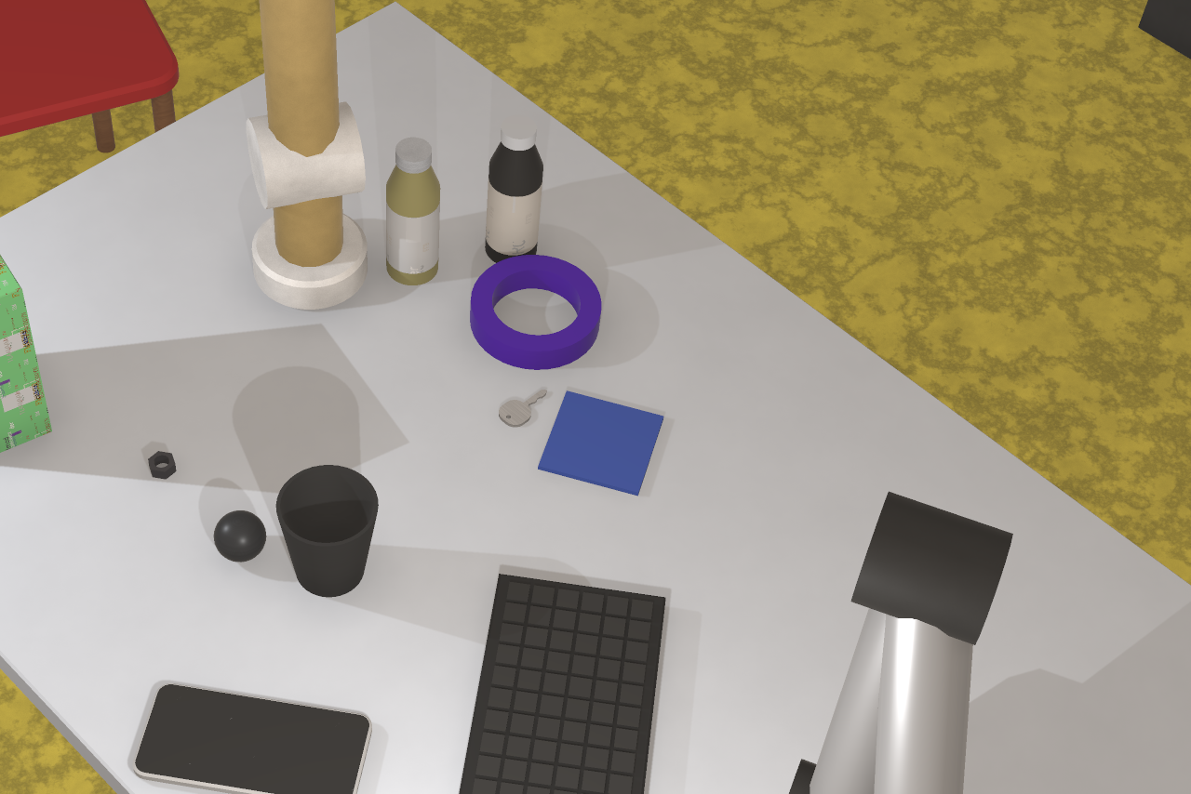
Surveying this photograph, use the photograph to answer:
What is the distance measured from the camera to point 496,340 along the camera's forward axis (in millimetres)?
1654

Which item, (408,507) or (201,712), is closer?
(201,712)

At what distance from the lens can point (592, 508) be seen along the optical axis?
1578mm

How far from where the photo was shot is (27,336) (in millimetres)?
1492

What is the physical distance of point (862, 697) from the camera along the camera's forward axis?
116.0cm

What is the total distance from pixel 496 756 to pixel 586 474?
10.82 inches

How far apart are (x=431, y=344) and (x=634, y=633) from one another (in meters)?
0.340

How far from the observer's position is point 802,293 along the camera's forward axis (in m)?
2.965

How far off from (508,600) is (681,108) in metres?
1.838

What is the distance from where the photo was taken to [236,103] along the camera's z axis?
185.0 cm

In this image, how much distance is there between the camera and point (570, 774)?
1403mm

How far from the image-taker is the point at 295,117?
154.8 centimetres

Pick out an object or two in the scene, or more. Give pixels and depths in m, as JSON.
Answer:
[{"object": "bottle", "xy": [412, 215], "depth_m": 1.652}]

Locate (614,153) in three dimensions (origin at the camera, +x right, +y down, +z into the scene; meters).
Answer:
(0.030, -0.387, 3.129)

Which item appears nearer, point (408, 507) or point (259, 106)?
point (408, 507)

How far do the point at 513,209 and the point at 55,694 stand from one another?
0.559 meters

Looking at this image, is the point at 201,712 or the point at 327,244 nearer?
the point at 201,712

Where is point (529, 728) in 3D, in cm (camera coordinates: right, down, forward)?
(-4.8, 24.0, 142.5)
